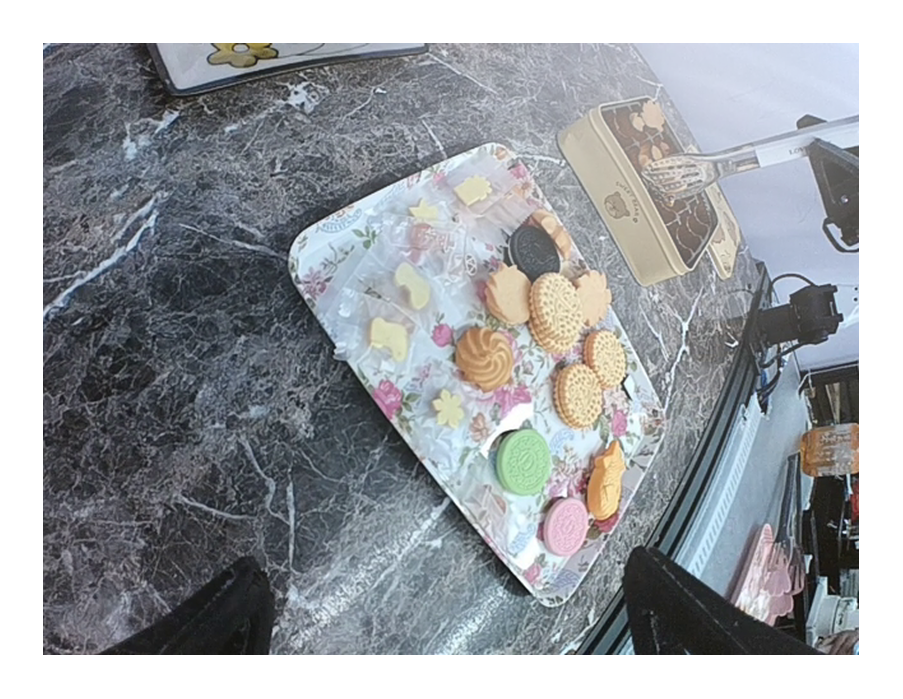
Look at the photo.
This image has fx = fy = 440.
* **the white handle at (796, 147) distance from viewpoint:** 24.5 centimeters
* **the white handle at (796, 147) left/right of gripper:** Right
